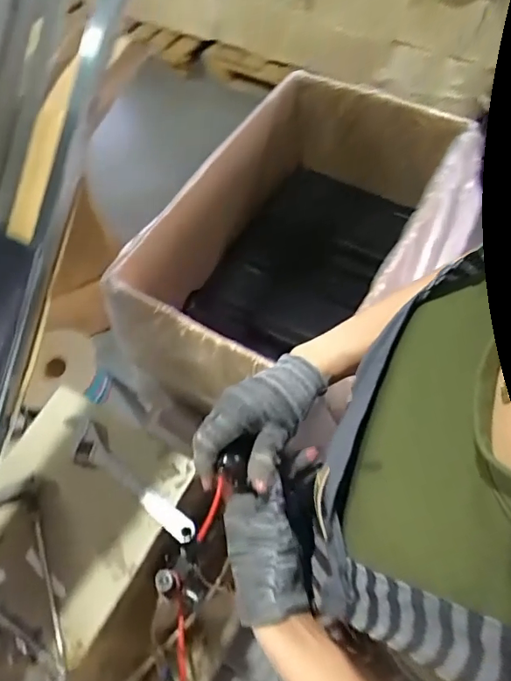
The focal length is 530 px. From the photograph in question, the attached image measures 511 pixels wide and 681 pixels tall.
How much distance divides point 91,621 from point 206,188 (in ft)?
2.254

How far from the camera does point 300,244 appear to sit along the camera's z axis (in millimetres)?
1024

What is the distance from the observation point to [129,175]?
6.266 ft

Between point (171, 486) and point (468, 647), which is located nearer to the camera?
point (468, 647)

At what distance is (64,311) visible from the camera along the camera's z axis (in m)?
1.640

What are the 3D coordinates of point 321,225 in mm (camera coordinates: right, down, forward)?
(129, -224, 1023)

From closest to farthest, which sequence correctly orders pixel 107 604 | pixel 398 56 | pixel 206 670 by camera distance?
1. pixel 107 604
2. pixel 206 670
3. pixel 398 56

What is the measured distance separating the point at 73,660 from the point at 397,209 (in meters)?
0.936

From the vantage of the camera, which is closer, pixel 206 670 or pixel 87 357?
pixel 206 670

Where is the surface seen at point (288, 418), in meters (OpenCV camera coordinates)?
(0.029, 0.068, 0.457)

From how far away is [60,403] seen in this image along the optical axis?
93.9 cm

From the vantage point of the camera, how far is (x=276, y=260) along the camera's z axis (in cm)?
101.9

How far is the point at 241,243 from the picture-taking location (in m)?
1.001

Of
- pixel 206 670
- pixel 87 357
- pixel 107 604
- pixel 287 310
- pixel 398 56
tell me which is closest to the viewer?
pixel 107 604

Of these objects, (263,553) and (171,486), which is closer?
(263,553)

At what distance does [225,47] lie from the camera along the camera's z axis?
2.290 metres

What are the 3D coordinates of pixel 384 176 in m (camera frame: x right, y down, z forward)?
(0.251, -0.319, 1.022)

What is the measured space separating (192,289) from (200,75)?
167.4 cm

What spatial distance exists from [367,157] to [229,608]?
38.55 inches

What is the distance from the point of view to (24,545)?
2.678 ft

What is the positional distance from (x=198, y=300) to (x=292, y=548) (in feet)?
2.078

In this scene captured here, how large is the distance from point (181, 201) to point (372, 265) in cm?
41.0

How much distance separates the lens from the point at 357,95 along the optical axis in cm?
92.1
